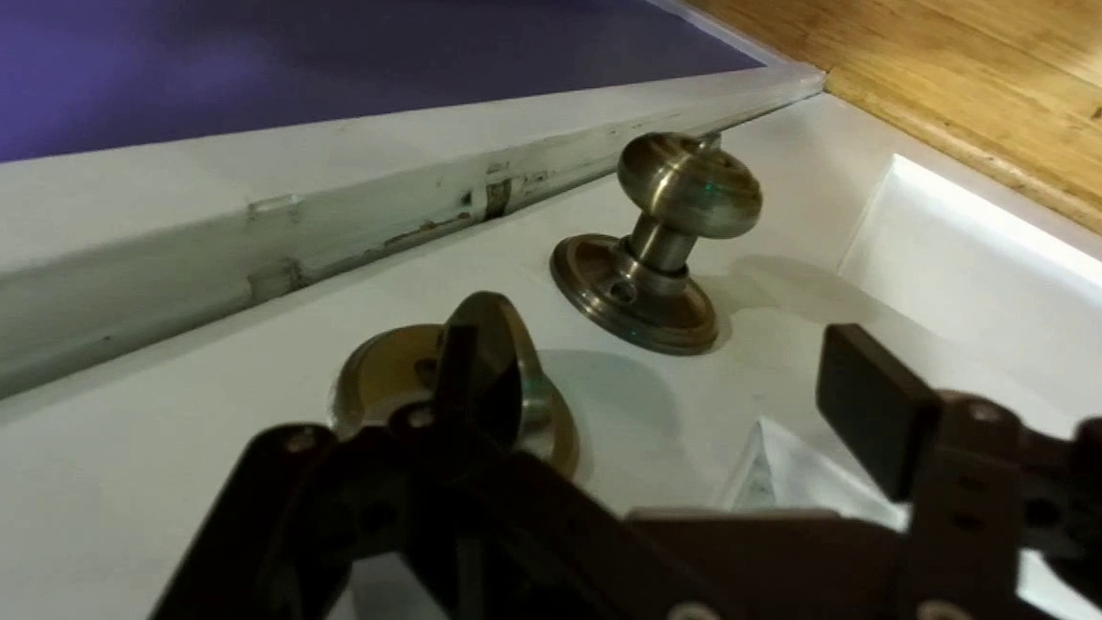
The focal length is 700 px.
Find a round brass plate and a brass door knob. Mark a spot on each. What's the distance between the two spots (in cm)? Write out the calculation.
Round brass plate: at (387, 371), depth ≈ 16.9 cm
Brass door knob: at (690, 186), depth ≈ 23.0 cm
Difference across the image ≈ 10.2 cm
Depth difference = 23.0 - 16.9 = 6.1 cm
Distance = √(difference across the image² + depth difference²) = √(10.2² + 6.1²) = 11.9 cm
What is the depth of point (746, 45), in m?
1.004
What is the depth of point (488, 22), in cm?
54.5
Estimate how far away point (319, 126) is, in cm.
23.8
